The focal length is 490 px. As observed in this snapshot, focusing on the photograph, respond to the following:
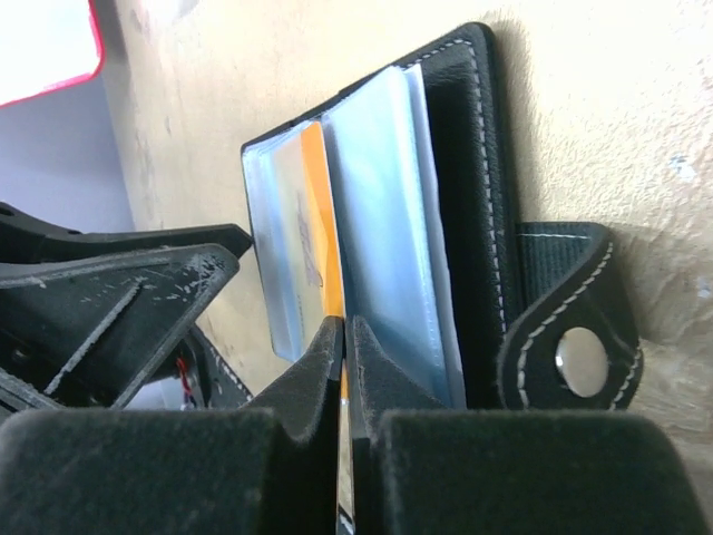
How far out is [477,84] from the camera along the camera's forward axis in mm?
99

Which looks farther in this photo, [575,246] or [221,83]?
[221,83]

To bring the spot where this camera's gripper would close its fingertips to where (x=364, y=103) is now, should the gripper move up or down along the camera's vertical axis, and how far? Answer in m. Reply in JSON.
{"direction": "up", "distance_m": 0.058}

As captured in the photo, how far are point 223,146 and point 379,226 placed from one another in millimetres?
171

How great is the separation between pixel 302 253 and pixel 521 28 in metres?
0.098

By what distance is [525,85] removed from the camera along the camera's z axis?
3.80 inches

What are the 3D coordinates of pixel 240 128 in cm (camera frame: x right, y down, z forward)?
(-5.7, -6.8, 23.6)

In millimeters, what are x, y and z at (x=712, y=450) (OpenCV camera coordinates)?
(60, 31, 81)

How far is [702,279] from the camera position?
77 millimetres

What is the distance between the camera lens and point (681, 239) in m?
0.078

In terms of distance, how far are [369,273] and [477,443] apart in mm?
101

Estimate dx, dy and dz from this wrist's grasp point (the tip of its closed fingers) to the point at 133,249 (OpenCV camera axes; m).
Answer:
(-0.094, -0.026, 0.060)

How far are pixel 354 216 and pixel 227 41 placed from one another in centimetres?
14.1

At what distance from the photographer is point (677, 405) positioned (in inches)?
3.33

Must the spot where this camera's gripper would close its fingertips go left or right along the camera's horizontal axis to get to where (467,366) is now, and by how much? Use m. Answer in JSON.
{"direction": "right", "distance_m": 0.029}

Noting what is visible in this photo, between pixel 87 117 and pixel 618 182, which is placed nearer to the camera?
pixel 618 182

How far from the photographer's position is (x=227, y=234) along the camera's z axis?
210mm

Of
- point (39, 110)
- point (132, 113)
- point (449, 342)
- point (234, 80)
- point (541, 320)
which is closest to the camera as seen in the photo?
point (541, 320)

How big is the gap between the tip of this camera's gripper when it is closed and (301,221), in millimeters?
39

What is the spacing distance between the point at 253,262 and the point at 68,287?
0.106m

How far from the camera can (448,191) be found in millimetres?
107

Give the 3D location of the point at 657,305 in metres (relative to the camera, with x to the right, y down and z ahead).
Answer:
(0.052, 0.007, 0.084)

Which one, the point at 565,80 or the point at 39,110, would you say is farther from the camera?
the point at 39,110

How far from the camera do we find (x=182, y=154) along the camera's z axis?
0.348 m

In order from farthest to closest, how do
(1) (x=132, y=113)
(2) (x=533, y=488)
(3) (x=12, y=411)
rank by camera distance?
(1) (x=132, y=113) → (3) (x=12, y=411) → (2) (x=533, y=488)

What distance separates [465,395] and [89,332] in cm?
13.8

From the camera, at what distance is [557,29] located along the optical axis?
88 millimetres
